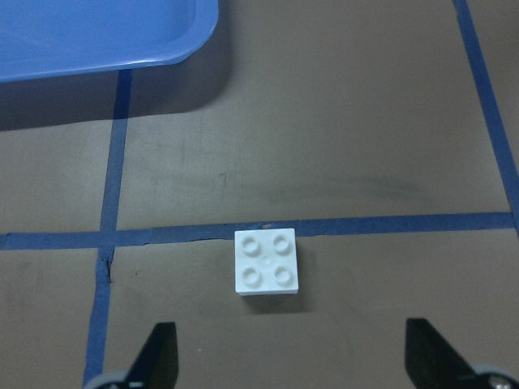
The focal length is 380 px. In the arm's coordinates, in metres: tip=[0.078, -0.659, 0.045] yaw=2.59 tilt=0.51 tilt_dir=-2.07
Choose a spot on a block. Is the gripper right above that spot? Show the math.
Block: pixel (265, 259)
Going straight down, the gripper lands at: (286, 334)
Error right in the image ≈ -0.009 m
Error up in the image ≈ 0.036 m
Image right, in the arm's axes = (cos(yaw), sin(yaw)) = (cos(2.59), sin(2.59)) = (-0.852, 0.524)
Image up, in the arm's axes = (-sin(yaw), cos(yaw)) = (-0.524, -0.852)
Move = error right × image right + error up × image up = -0.009 × (-0.852, 0.524) + 0.036 × (-0.524, -0.852) = (-0.011, -0.035) m
Goal = tip + move = (0.078, -0.659) + (-0.011, -0.035) = (0.067, -0.694) m
Distance to move = √((-0.011)² + (-0.035)²) = 0.037 m
Lined up (within 0.02 m)? 0.037 ≥ 0.02, so no
